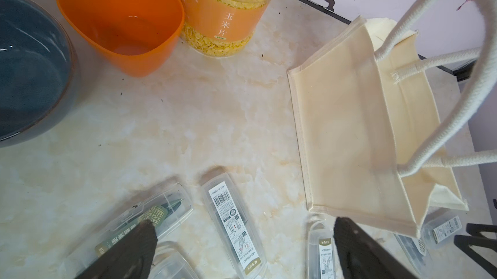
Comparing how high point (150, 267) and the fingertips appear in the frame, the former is lower.
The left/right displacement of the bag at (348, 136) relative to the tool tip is 14.3cm to the right.
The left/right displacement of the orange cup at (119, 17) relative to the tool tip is 17.3cm to the left.
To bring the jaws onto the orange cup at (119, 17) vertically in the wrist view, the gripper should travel 8.9cm up.
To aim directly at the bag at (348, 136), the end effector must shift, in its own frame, down.
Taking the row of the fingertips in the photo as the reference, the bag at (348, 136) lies above it.
